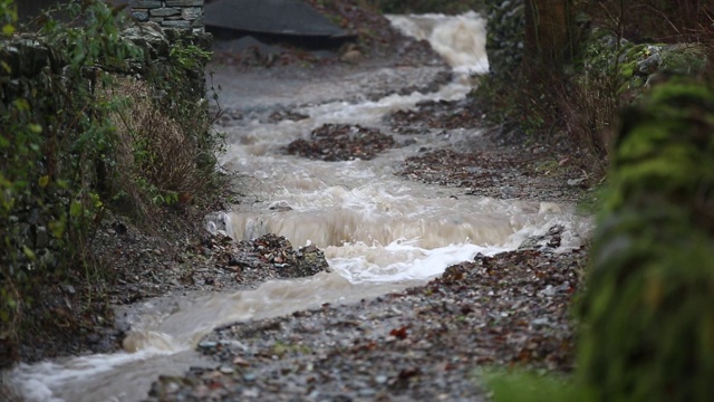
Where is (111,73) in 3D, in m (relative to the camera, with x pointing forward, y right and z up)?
(15.30, -1.90, 0.99)

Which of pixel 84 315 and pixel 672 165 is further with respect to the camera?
pixel 84 315

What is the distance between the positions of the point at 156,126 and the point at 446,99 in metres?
15.8

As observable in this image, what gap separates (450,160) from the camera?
23094 millimetres

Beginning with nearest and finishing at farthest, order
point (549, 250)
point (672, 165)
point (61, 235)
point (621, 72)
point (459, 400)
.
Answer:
point (672, 165), point (459, 400), point (61, 235), point (549, 250), point (621, 72)

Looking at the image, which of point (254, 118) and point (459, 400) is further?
point (254, 118)

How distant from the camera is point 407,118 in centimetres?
2825

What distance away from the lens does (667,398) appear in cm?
589

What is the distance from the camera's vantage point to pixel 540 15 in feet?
77.6

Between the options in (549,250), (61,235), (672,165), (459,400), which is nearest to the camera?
(672,165)

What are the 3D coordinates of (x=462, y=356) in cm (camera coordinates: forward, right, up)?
(957, 51, -75)

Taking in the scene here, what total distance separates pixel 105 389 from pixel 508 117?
48.6ft

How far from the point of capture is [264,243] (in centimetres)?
1634

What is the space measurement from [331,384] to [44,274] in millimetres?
3075

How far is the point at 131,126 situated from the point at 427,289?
3.65 metres

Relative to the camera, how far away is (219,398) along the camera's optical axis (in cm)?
918

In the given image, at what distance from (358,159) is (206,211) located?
6345mm

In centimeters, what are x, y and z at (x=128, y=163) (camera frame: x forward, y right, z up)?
(1499, -173, 28)

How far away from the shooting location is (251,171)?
2195 centimetres

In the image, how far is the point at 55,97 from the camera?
40.4 ft

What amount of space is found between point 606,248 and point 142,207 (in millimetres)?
9098

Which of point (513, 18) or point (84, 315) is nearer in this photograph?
point (84, 315)

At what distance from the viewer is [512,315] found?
36.3 feet
